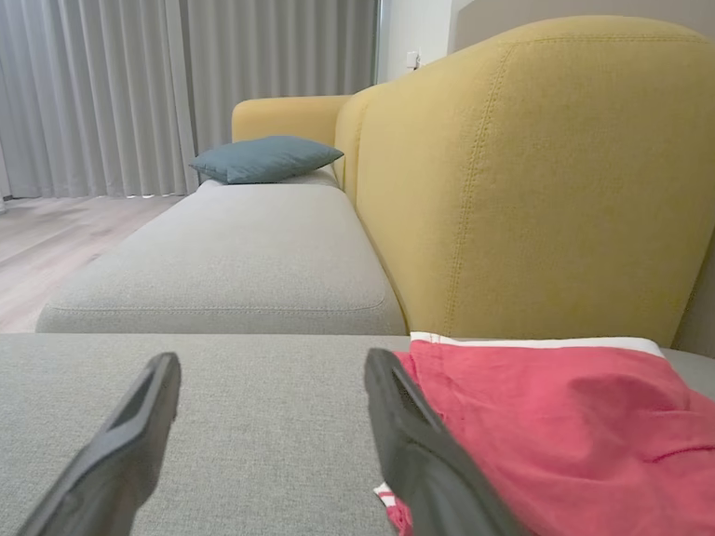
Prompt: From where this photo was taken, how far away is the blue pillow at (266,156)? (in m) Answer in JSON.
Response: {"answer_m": 1.74}

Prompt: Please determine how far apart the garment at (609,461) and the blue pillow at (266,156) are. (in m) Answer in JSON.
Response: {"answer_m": 1.67}

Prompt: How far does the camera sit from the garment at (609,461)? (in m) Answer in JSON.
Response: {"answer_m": 0.21}

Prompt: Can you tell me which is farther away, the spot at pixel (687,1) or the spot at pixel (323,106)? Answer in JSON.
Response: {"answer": "spot at pixel (323,106)"}

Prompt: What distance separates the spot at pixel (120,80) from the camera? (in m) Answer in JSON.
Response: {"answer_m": 3.48}

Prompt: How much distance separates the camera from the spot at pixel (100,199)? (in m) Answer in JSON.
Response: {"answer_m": 3.51}

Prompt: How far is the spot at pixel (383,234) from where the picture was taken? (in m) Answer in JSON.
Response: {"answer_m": 0.97}

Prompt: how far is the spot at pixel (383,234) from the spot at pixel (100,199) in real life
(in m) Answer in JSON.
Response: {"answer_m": 3.35}

